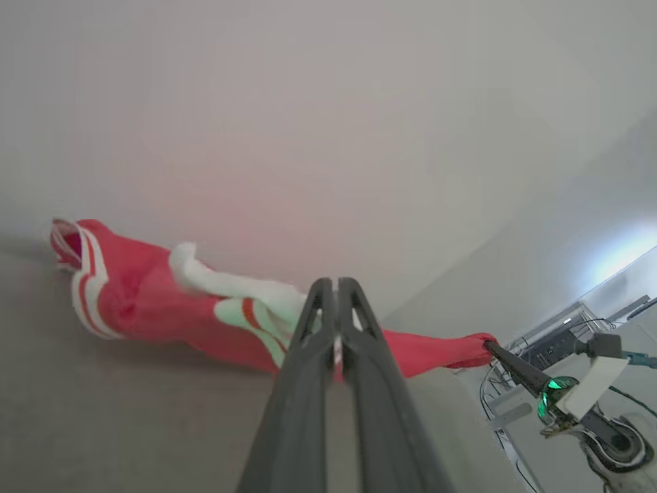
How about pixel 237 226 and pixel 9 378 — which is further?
pixel 237 226

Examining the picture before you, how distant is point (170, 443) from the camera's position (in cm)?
24.0

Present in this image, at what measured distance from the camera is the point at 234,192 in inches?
15.33

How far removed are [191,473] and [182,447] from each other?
0.02 metres

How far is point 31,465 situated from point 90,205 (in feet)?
0.78

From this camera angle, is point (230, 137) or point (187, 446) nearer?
point (187, 446)

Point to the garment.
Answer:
[139, 300]

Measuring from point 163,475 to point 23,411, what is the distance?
94mm

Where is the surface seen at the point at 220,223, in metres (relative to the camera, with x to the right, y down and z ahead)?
(-0.133, -0.028, 0.408)

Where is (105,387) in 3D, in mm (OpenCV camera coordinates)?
(-159, 100, 238)

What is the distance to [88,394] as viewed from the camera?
0.744 feet

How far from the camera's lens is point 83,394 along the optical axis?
0.736 ft

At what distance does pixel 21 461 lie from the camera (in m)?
0.18

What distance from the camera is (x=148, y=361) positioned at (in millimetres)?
279

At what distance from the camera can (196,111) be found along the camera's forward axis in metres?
0.32

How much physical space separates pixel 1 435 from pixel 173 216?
24.3 cm

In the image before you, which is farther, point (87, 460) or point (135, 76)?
point (135, 76)

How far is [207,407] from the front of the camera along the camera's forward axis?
0.925 ft
